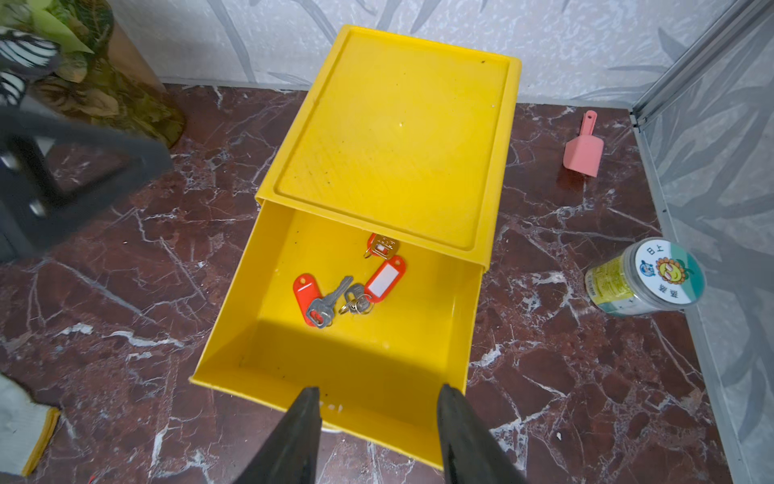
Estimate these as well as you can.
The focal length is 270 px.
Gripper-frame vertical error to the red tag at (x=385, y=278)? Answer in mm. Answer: down 56 mm
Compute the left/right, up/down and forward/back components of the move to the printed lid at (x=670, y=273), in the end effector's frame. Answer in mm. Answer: right 352 mm, down 88 mm, forward 219 mm
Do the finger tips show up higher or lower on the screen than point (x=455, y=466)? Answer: higher
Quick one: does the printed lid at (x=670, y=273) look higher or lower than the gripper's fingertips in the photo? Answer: higher
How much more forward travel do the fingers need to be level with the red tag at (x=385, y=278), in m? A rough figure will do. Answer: 0.16 m
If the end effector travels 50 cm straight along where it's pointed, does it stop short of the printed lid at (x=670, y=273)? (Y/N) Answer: N
